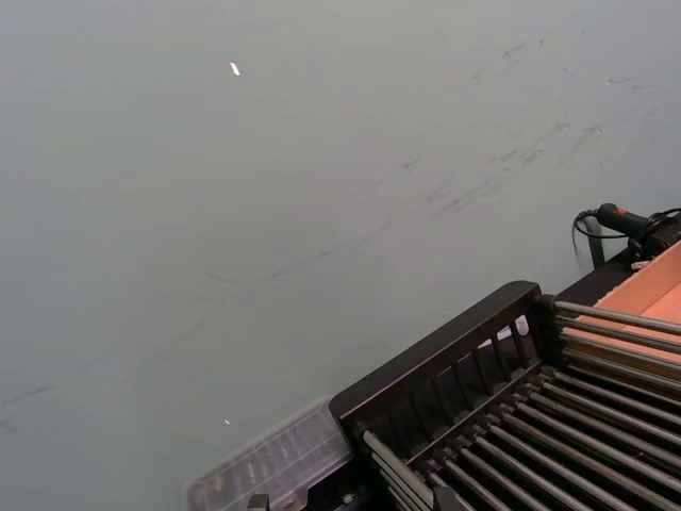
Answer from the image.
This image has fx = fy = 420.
| farther target (the point at (385, 78), the point at (654, 368)) | The point at (385, 78). |
| the point at (385, 78) ↔ the point at (582, 221) distance | 36.7 cm. |
| the point at (450, 45) distance from lens | 44.9 cm. |
